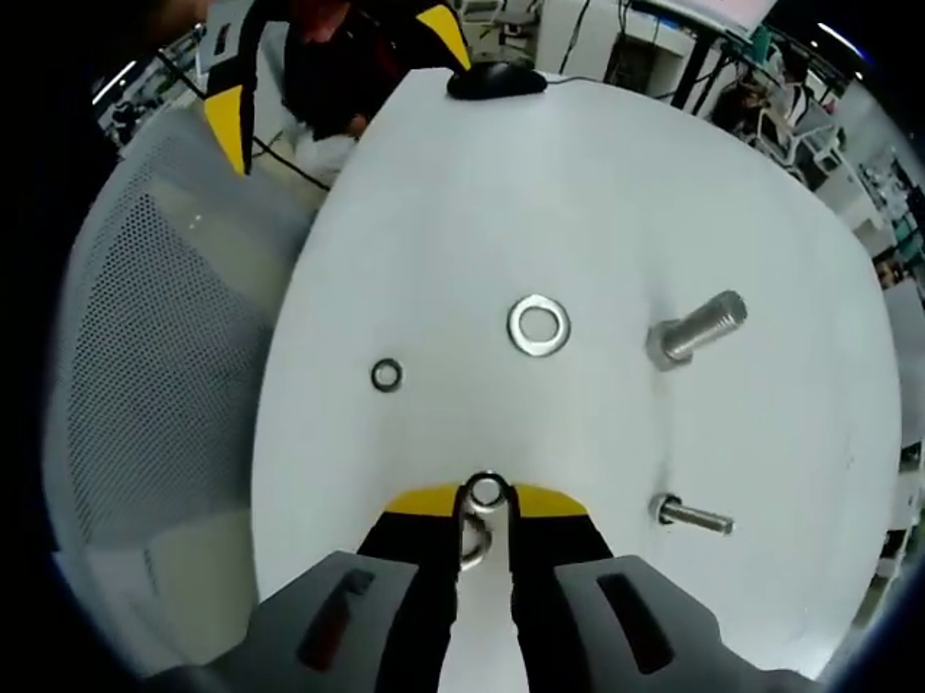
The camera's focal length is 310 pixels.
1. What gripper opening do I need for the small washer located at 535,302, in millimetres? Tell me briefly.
Close to 35 mm.
